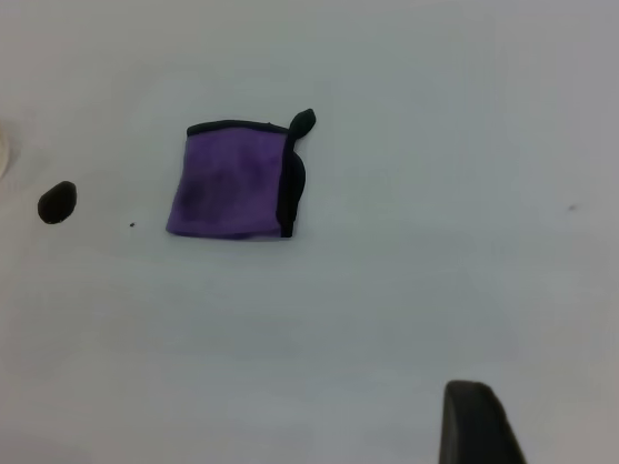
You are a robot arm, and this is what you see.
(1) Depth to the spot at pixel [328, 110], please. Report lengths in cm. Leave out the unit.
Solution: 63.4
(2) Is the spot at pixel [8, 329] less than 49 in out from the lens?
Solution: yes
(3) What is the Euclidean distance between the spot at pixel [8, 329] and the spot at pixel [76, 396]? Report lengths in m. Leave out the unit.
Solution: 0.087
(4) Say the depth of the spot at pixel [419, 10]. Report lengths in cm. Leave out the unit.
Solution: 67.9
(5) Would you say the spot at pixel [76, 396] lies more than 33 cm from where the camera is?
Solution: yes
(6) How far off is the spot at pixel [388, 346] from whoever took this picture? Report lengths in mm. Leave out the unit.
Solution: 511
